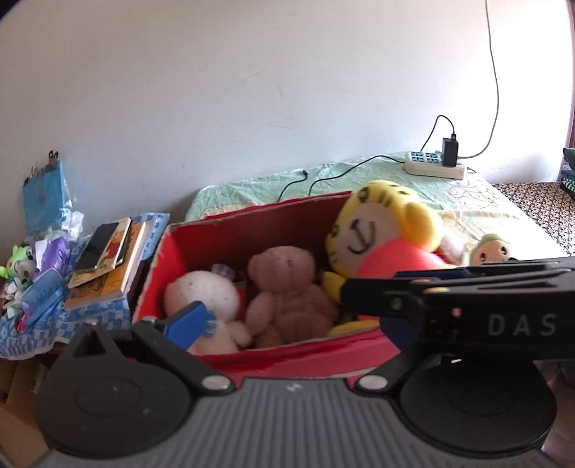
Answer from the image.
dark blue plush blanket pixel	no dark blue plush blanket in this image
